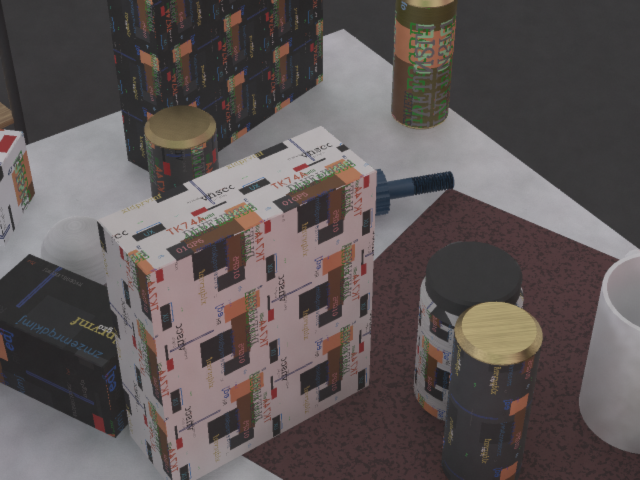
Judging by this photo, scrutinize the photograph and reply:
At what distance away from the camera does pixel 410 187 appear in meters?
1.019

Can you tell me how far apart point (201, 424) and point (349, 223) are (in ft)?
0.530

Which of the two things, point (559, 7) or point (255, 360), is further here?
point (559, 7)

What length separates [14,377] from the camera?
87.4 cm

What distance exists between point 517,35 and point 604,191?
59.4cm

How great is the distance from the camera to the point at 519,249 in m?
0.996

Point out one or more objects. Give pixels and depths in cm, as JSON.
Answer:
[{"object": "bolt", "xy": [408, 188], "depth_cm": 101.9}, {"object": "box", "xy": [61, 343], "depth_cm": 82.0}]

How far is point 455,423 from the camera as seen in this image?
77.5cm

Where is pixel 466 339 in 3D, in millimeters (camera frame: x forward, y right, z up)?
(732, 87, -59)

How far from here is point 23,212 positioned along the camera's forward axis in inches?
40.69

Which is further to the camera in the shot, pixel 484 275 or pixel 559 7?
pixel 559 7

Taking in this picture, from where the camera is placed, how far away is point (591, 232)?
1016 mm

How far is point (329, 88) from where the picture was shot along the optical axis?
117.7cm

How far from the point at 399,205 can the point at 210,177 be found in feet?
1.059

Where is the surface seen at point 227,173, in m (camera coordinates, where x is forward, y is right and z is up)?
(0.753, -0.057, 0.041)

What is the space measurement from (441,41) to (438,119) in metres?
0.084

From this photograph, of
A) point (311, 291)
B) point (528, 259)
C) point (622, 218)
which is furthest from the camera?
point (622, 218)

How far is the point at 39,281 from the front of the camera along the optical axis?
0.866 metres
